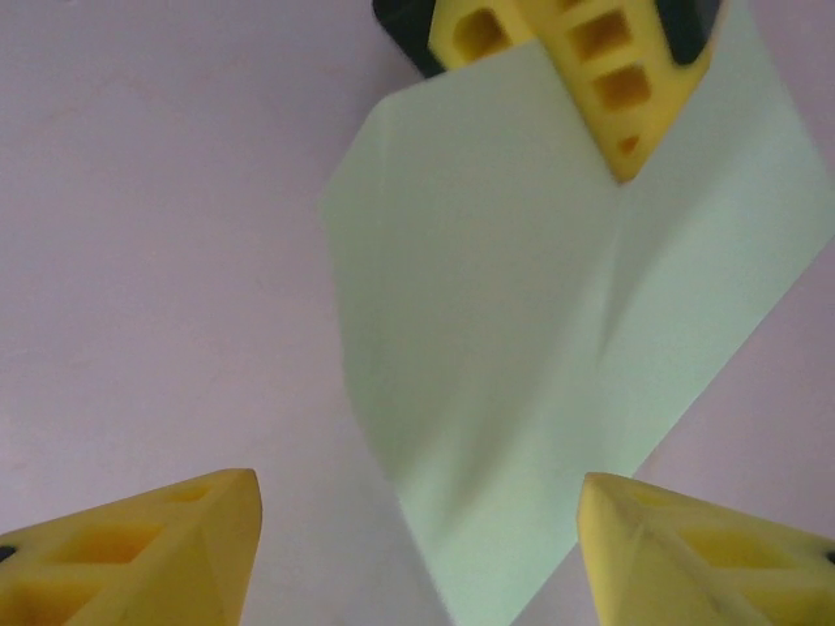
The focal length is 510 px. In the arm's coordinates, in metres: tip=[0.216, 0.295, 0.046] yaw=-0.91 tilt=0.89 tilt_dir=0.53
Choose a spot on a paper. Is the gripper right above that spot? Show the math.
Paper: at (587, 361)
Spot straight below the gripper: (399, 505)
Offset right in the picture ≈ 0.052 m
Offset up in the picture ≈ 0.039 m
Picture right, in the arm's axes = (cos(yaw), sin(yaw)) = (cos(-0.91), sin(-0.91)) = (0.614, -0.790)
Picture up, in the arm's axes = (-sin(yaw), cos(yaw)) = (0.790, 0.614)
Move = offset right × picture right + offset up × picture up = 0.052 × (0.614, -0.790) + 0.039 × (0.790, 0.614) = (0.063, -0.017) m
Goal = tip + move = (0.216, 0.295) + (0.063, -0.017) = (0.279, 0.278) m
Length of the move = √(0.063² + (-0.017)²) = 0.065 m
Lined up (within 0.02 m)? 0.065 ≥ 0.02, so no
